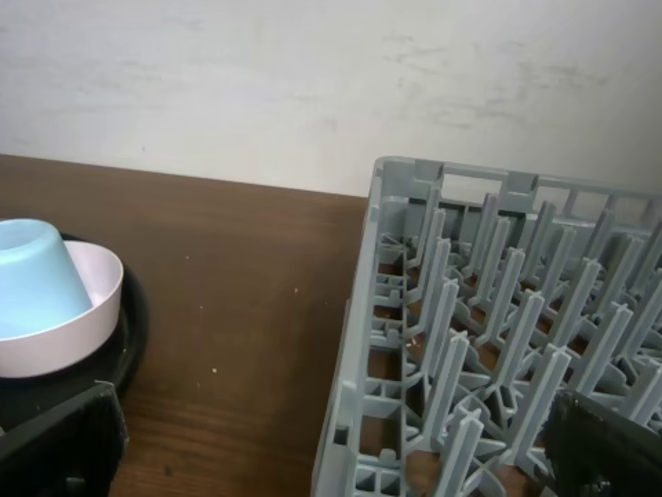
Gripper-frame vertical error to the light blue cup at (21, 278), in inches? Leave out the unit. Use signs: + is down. 2.5
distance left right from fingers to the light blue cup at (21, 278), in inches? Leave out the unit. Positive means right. -7.8
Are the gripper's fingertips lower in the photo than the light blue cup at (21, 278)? Yes.
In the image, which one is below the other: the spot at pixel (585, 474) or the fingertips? The spot at pixel (585, 474).
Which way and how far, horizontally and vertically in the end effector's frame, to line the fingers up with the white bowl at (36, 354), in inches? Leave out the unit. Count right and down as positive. -7.5, 4.3
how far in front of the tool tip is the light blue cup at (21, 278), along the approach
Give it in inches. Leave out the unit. 6.8
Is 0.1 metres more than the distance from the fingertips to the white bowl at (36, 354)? No.
